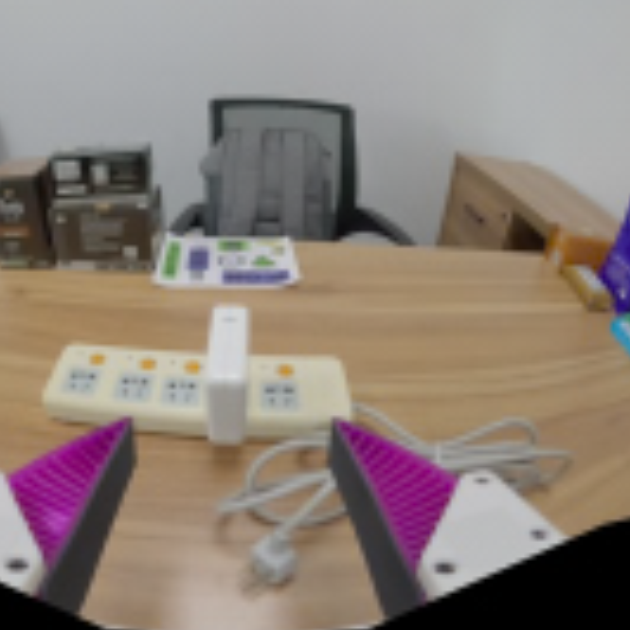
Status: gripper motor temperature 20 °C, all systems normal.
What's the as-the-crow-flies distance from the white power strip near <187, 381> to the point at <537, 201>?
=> approx 106.4 cm
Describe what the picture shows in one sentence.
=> A gripper with magenta inner pads reaches over a wooden desk holding a cream power strip with a white adapter plugged in, a loose cable, some boxes and a colourful flat item, with an office chair behind it.
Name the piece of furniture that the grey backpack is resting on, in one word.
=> Chair
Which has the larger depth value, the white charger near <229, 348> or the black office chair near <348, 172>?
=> The more distant is the black office chair.
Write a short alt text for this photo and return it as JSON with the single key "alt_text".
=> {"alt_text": "A gripper with magenta pads over a wooden desk with a power strip and a coiled cable"}
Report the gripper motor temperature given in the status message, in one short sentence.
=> The gripper motor temperature is 20 °C.
